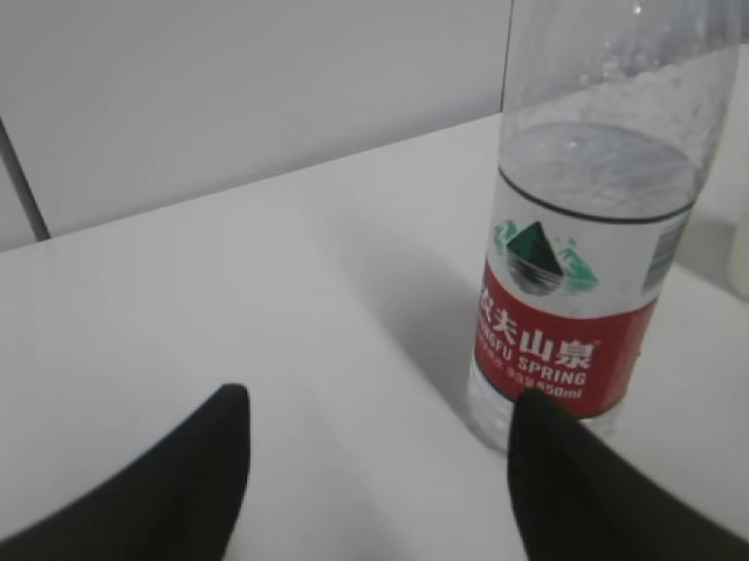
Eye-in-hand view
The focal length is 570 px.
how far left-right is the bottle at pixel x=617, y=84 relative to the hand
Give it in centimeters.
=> Right: 6.5 cm.
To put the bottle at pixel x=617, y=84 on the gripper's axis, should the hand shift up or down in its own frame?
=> Up.
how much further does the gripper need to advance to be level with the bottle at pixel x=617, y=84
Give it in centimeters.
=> About 6.9 cm.
